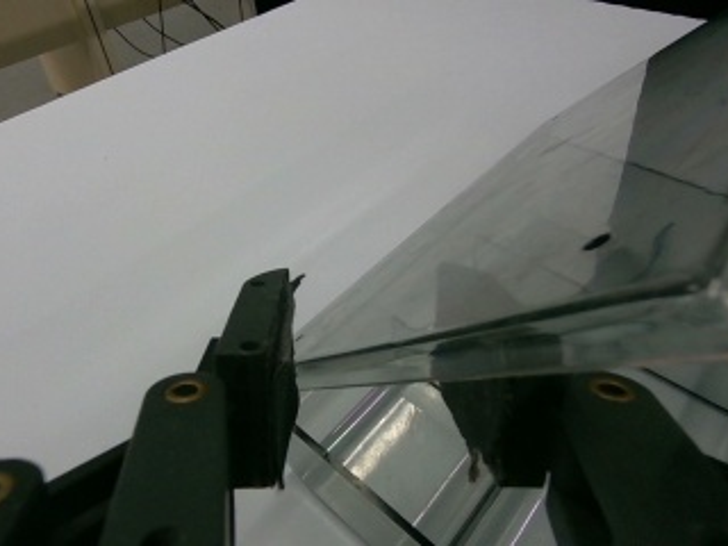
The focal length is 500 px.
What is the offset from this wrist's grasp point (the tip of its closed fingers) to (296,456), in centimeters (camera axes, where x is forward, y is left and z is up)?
(5.7, 2.5, -5.7)

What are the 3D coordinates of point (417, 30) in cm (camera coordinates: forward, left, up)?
(47.1, -5.0, 22.9)

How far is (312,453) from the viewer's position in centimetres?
16.7

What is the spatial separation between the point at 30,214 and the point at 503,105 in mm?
322

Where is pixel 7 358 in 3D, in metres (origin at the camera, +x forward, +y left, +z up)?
(0.206, 0.157, -0.038)

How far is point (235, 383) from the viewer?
74 mm

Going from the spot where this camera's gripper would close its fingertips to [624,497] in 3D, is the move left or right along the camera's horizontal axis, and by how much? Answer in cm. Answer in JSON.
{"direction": "right", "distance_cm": 2.7}

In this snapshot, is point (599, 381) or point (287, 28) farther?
point (287, 28)

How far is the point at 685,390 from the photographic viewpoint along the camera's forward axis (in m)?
0.194

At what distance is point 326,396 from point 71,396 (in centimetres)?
10.5

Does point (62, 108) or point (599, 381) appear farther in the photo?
point (62, 108)

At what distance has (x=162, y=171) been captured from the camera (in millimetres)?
307

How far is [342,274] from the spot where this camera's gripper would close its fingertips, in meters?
0.129

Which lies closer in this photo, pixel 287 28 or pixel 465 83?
pixel 465 83

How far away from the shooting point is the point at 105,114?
0.364 metres

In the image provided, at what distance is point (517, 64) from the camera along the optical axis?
1.357 feet

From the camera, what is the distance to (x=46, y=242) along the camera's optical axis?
0.260m

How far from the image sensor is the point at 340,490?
0.165 meters

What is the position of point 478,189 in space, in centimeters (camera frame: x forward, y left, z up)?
(28.8, -6.5, 4.7)

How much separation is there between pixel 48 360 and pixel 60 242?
83mm

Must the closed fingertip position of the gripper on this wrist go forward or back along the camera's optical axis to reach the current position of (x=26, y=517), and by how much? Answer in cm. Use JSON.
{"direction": "back", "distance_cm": 6.2}

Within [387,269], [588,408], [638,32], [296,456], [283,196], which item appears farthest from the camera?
[638,32]

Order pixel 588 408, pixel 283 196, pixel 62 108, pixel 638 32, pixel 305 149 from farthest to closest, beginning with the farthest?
pixel 638 32, pixel 62 108, pixel 305 149, pixel 283 196, pixel 588 408

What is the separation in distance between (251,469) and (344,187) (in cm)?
23.3

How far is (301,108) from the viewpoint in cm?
36.5

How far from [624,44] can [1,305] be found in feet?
1.646

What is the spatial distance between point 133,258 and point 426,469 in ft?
0.589
